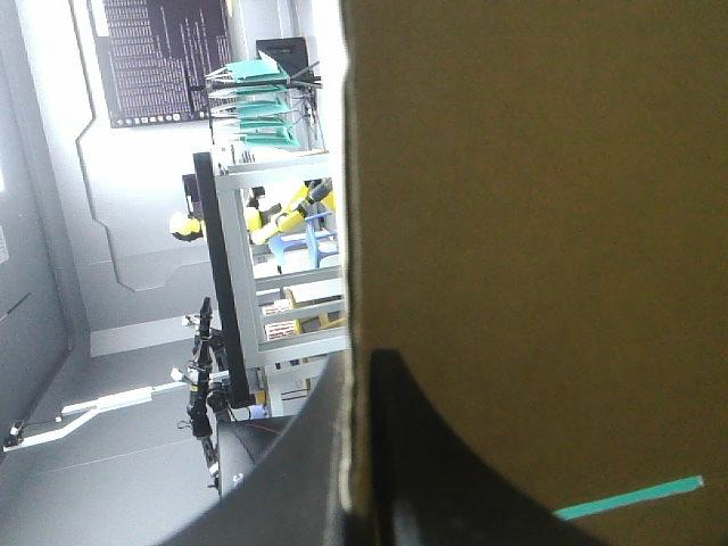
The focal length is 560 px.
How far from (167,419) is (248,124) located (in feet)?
6.900

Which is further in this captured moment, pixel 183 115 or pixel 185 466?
pixel 183 115

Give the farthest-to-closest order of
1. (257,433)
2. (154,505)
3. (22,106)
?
(22,106), (154,505), (257,433)

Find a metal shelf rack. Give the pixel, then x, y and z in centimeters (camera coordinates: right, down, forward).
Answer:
(245, 262), at (-36.6, 5.5, 179.5)

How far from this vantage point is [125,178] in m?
4.901

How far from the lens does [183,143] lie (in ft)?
16.382

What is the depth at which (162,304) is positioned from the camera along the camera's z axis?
5.181 m

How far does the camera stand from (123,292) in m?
5.052

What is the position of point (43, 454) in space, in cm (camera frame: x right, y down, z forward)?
(-202.2, 134.4, 364.1)

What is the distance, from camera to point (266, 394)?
2.059 metres

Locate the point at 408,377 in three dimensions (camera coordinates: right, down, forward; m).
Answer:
(0.009, 0.024, 0.102)

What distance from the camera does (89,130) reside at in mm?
4747

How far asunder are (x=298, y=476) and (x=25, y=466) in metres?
4.263

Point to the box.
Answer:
(535,228)

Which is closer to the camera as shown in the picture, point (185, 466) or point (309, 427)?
point (309, 427)

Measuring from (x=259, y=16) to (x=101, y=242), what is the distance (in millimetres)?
2392

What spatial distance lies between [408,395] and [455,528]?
0.035m

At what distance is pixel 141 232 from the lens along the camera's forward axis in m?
5.009

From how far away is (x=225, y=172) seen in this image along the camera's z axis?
1.787 meters
